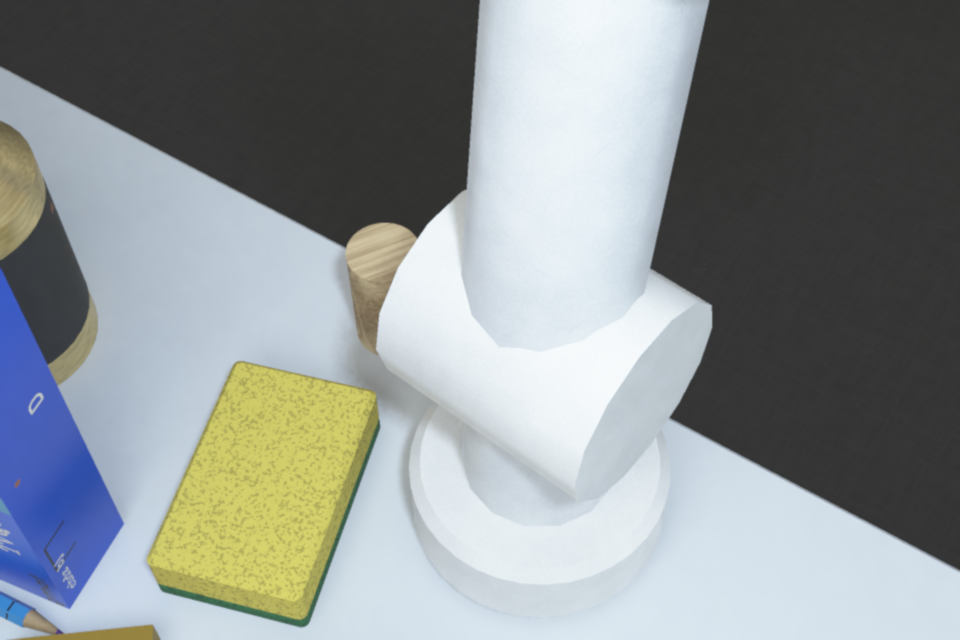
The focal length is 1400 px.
Camera-to-sponge located at (267, 494) range (centimeters)?
Answer:
Approx. 49.4 cm
How far is the surface at (504, 458) from where the picture was taken (centimeters)?
Answer:
Approx. 44.4 cm
In this image, is the surface at (556, 419) over 20 cm away from the camera?
Answer:
Yes
Is the surface at (683, 152) less than 200 cm from the camera?
Answer:
Yes
Length of the straight line joining the surface at (504, 458) and the surface at (683, 152) (centimeters)?
Answer:
Approx. 126.9 cm
Range to the surface at (713, 584) (centimeters)?
Answer:
Approx. 49.9 cm
Find the distance between the surface at (359, 435) and the camera. Measure in centimeters.
Answer:
Approx. 50.9 cm
Checking: how far is the surface at (469, 508) from my camera right now (centimeters)?
Answer:
Approx. 47.9 cm
